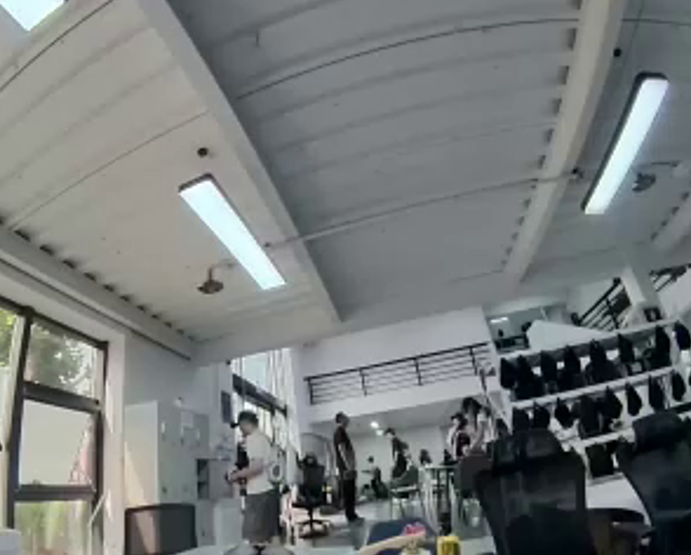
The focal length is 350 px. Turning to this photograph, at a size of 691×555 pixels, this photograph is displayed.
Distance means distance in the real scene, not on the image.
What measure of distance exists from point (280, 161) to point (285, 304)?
2.054 meters

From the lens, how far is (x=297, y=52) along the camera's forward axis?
6.138 ft

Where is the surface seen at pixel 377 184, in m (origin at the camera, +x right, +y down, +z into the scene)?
(0.248, -0.708, 2.859)

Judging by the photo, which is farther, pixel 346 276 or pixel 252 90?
pixel 346 276

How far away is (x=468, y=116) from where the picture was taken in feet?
7.992

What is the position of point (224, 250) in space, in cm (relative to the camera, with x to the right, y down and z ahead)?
(-105.5, -27.0, 311.2)

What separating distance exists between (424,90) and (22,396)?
3.799 meters

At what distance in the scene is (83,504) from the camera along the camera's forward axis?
2.328 m

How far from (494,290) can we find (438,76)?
9.201 ft

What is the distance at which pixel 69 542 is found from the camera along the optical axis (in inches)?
78.05

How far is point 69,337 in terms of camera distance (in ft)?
9.826

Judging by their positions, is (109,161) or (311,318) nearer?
(109,161)

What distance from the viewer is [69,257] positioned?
2.643 m

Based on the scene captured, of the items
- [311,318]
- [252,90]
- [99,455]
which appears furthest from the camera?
[311,318]

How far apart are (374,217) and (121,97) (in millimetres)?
2007

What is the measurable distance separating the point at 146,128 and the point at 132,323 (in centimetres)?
232.4

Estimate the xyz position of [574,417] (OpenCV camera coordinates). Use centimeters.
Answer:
(215.7, 113.3, 297.9)

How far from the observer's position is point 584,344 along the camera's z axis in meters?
3.271

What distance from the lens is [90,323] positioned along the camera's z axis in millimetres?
3068

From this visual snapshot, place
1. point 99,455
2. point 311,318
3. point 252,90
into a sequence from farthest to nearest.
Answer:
point 311,318, point 99,455, point 252,90

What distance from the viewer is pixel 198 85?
166.3cm

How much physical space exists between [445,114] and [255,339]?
130.18 inches

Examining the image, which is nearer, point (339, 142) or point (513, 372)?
point (339, 142)
